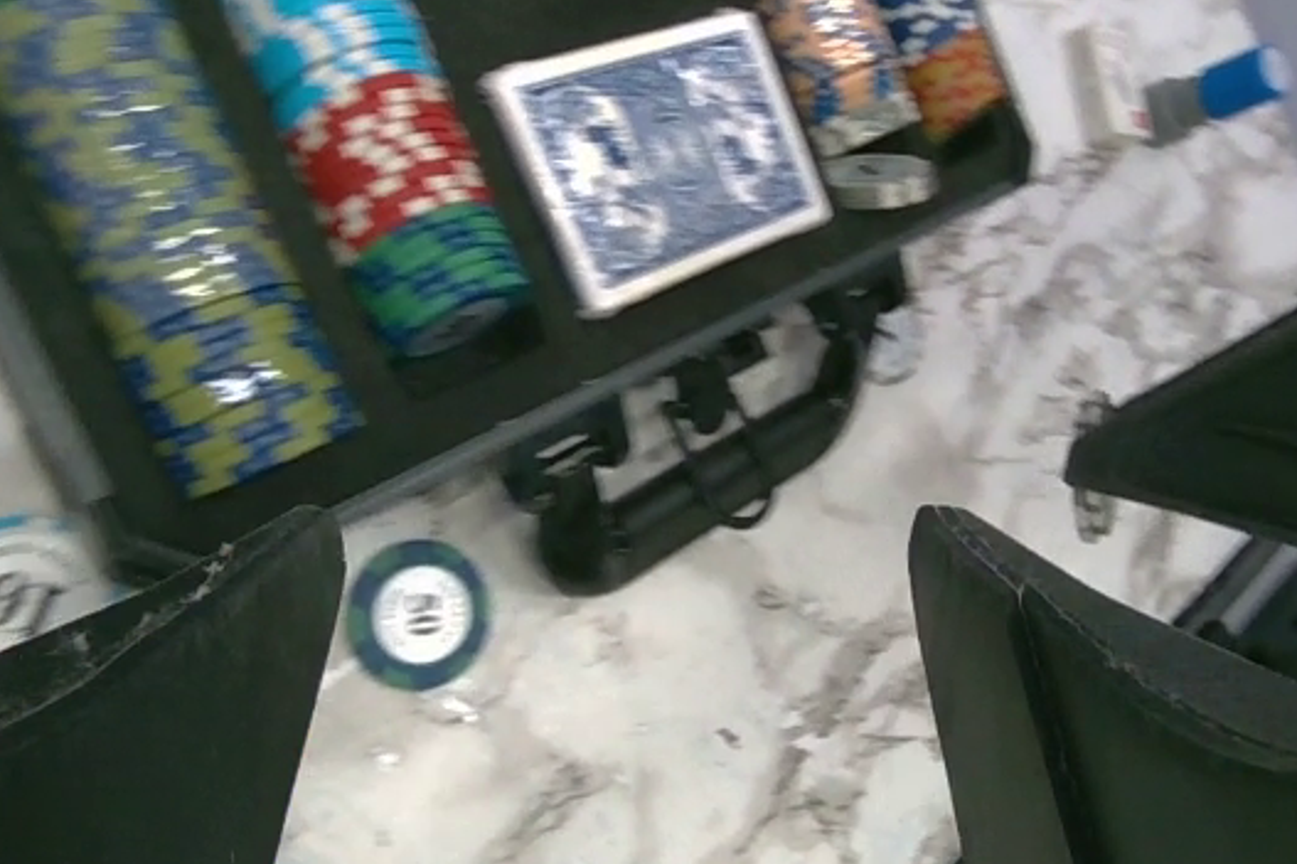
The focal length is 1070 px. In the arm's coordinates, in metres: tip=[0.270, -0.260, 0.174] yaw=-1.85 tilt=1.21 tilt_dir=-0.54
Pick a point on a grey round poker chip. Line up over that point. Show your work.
Grey round poker chip: at (877, 180)
Where the gripper would land: (300, 596)
Error right in the image ~ 0.148 m
Error up in the image ~ 0.131 m
Image right, in the arm's axes = (cos(yaw), sin(yaw)) = (cos(-1.85), sin(-1.85)) = (-0.276, -0.961)
Image up, in the arm's axes = (-sin(yaw), cos(yaw)) = (0.961, -0.276)
Move = error right * image right + error up * image up = 0.148 * (-0.276, -0.961) + 0.131 * (0.961, -0.276) = (0.085, -0.178) m
New position = tip + move = (0.270, -0.260) + (0.085, -0.178) = (0.355, -0.438) m
Distance to move = sqrt(0.085**2 + (-0.178)**2) = 0.197 m
Lined up before moving (within 0.02 m)? 0.197 >= 0.02, so no
